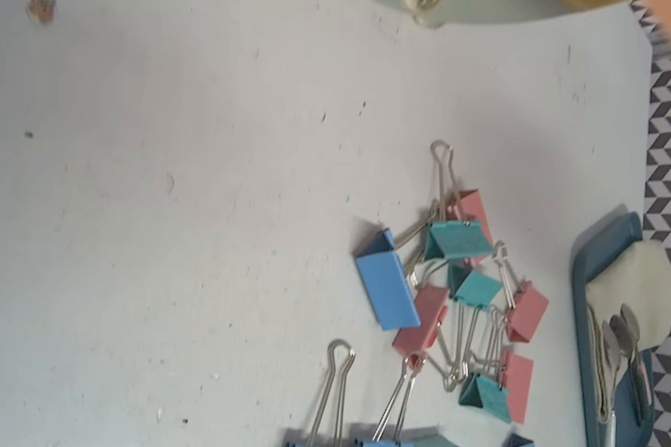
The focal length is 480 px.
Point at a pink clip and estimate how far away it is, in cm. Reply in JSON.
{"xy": [413, 341], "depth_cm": 32.0}
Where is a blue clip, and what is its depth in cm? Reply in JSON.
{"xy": [379, 263], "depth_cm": 29.0}
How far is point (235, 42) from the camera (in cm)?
24.1
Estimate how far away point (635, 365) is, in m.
0.630
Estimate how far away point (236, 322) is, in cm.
23.9
